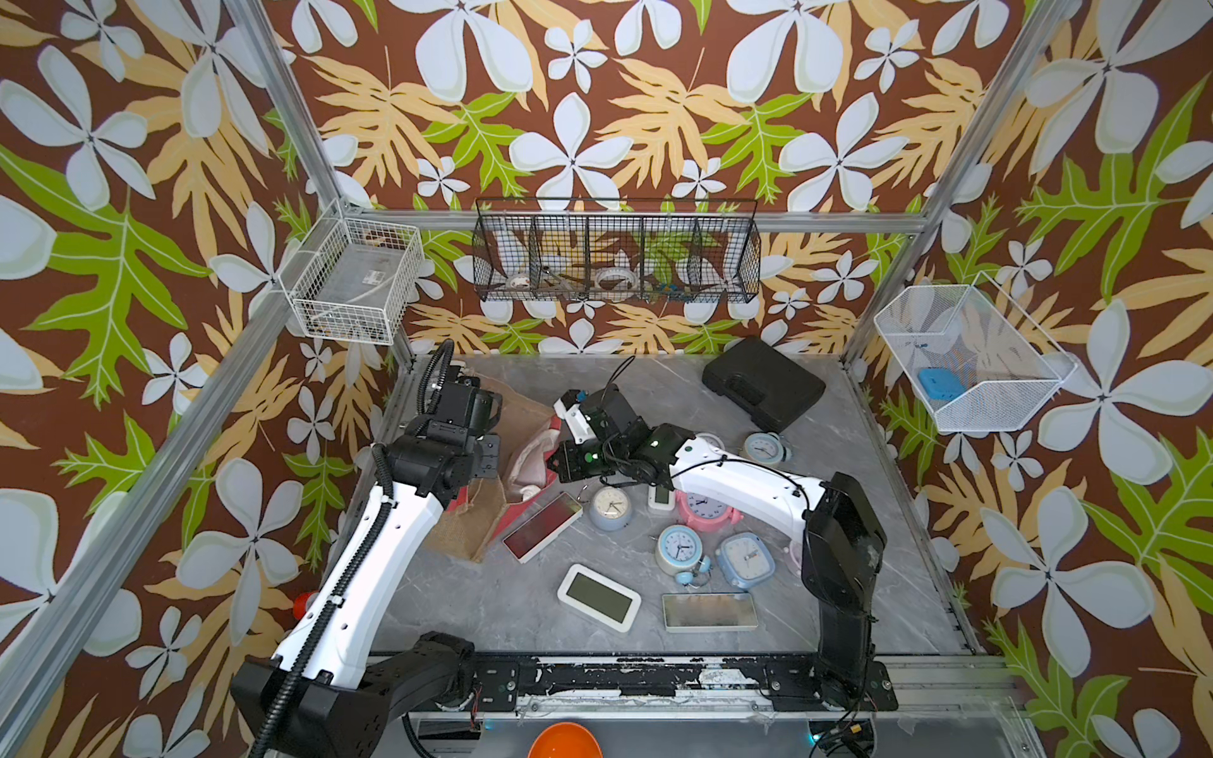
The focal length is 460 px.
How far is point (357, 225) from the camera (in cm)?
91.4
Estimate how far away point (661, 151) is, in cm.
85.5
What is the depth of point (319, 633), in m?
0.40
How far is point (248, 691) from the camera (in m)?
0.37
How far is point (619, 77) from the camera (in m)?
0.76
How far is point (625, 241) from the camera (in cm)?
96.5
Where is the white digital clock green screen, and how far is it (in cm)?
(605, 601), 79.9 cm
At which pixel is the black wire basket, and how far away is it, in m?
(709, 249), 0.983 m
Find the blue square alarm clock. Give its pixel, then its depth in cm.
(745, 561), 85.7 cm
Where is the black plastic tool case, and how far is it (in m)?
(768, 386), 1.090 m
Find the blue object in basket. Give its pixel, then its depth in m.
(941, 384), 0.819 m
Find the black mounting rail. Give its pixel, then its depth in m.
(496, 683), 0.752 m
